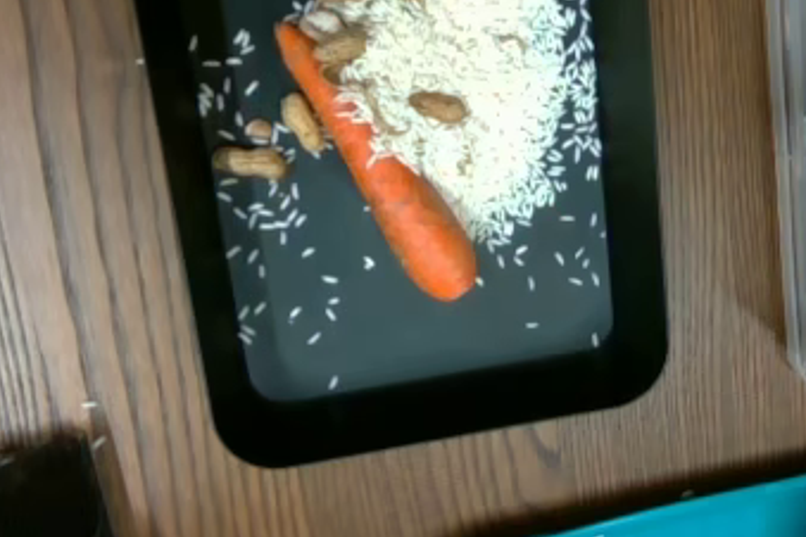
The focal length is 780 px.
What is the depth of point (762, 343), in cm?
37.5
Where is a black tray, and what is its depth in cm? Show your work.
Pixel: (543, 350)
Endpoints: (161, 127), (650, 93)
Apparent size = √((650 − 161)² + (127 − 93)²) = 490 px
Real size ≈ 20.5 cm
Distance from the camera = focal length × real size / apparent size = 780 × 20.5 / 490 = 32.6 cm
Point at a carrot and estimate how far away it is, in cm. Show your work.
Pixel: (426, 238)
Endpoints: (294, 26), (463, 296)
Apparent size = √((463 − 294)² + (296 − 26)²) = 319 px
Real size ≈ 12.7 cm
Distance from the camera = focal length × real size / apparent size = 780 × 12.7 / 319 = 31.1 cm
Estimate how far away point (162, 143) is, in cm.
30.5
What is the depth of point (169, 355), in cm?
32.5
